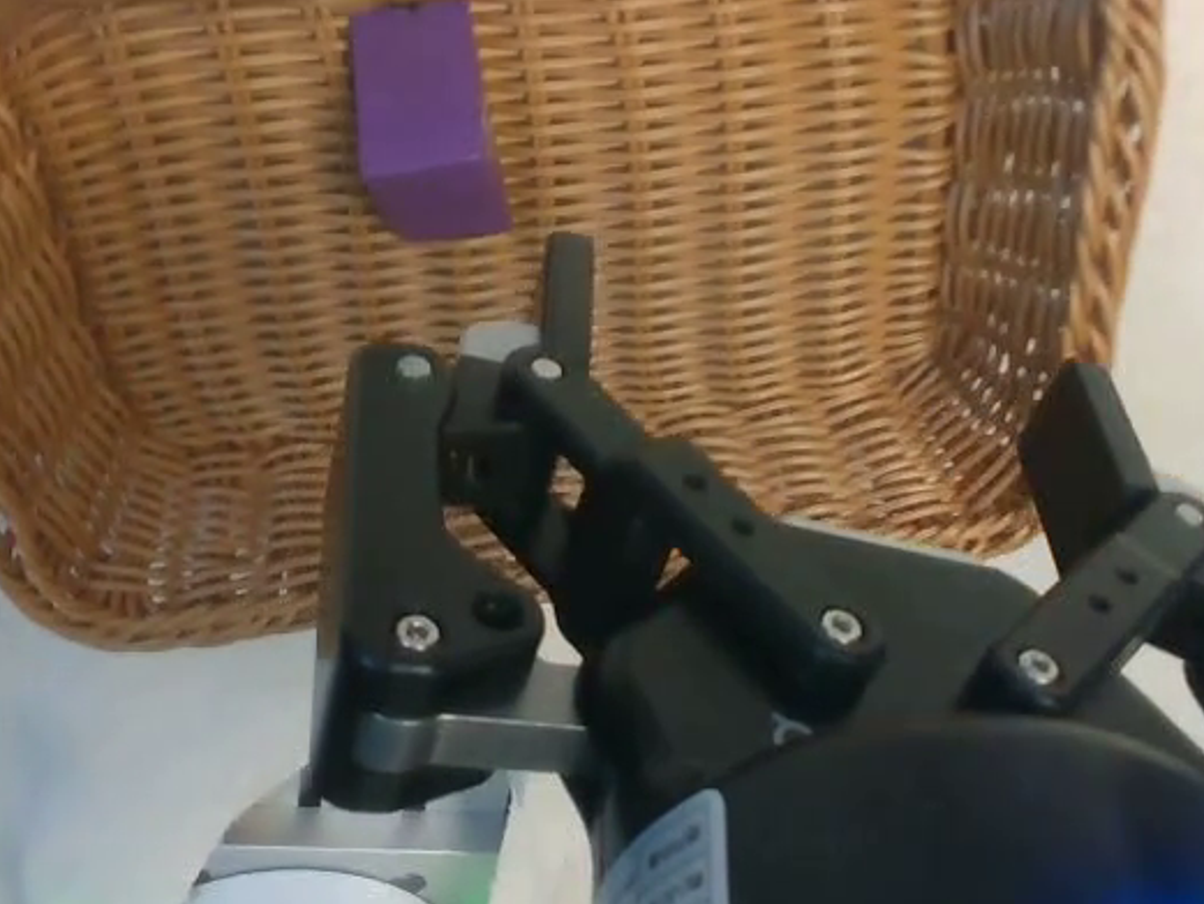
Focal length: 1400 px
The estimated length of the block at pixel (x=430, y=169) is 60mm.
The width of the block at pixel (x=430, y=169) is 32mm.
